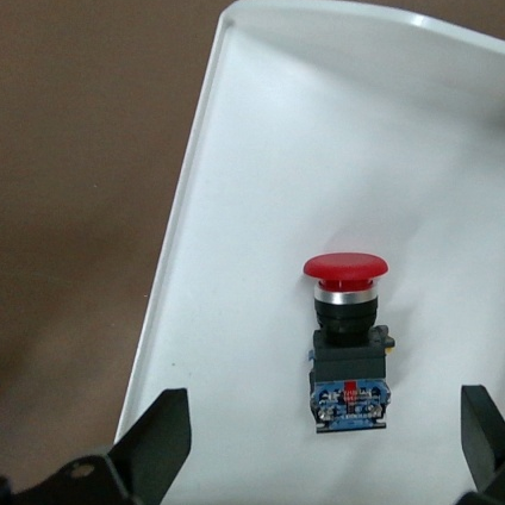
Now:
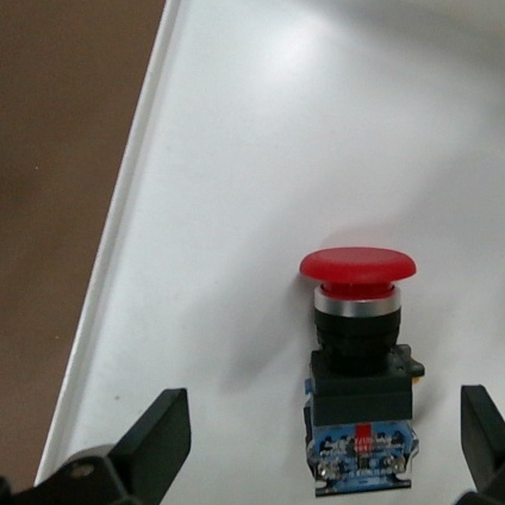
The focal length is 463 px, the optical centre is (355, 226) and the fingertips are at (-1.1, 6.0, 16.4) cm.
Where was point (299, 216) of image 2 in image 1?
[303, 228]
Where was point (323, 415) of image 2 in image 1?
[321, 375]
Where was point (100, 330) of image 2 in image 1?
[161, 315]
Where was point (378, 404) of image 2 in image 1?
[361, 367]
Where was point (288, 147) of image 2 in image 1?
[295, 178]
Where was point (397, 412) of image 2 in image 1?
[375, 373]
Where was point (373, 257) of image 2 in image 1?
[356, 260]
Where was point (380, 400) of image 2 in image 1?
[362, 364]
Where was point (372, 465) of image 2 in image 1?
[357, 410]
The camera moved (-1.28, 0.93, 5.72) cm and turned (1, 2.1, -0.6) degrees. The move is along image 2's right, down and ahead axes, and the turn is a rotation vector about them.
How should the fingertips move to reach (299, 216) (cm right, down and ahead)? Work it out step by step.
In image 1: (303, 228)
Lens distortion: small, but there's too little parallax to triangulate reliably
Depth ≈ 17.3 cm
Right of the camera = (x − centre x) × depth / focal length = (299 − 355) × 17.3 / 463 = -2.1 cm
Down from the camera = (y − centre y) × depth / focal length = (216 − 226) × 17.3 / 463 = -0.4 cm
From the fingertips = (right, down, depth) − fingertips = (-2.1, -0.4, 17.3) − (-1.1, 6.0, 16.4) = (-1.0, -6.4, 0.9) cm
Between the fingers? no
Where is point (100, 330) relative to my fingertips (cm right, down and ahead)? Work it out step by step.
In image 1: (161, 315)
Lens distortion: small
With the camera's turn undone = (161, 315) rotated by (-1, -2.1, 0.6) degrees = (139, 323)
Disparity in x = 139 − 100 = 39 px
Pixels from centre = 139 − 355 = -216 px
Depth = (focal length × move right − pixels from centre × move ahead) / disparity = (463 × (-1.28) − (-216) × 5.72) / 39 = (-592.64 − (-1235.52)) / 39 = 642.88 / 39 = 16.5 cm
Right of the camera = (x − centre x) × depth / focal length = (100 − 355) × 16.5 / 463 = -9.1 cm
Down from the camera = (y − centre y) × depth / focal length = (330 − 226) × 16.5 / 463 = 3.7 cm
From the fingertips = (right, down, depth) − fingertips = (-9.1, 3.7, 16.5) − (-1.1, 6.0, 16.4) = (-8.0, -2.3, 0.1) cm
Between the fingers? no
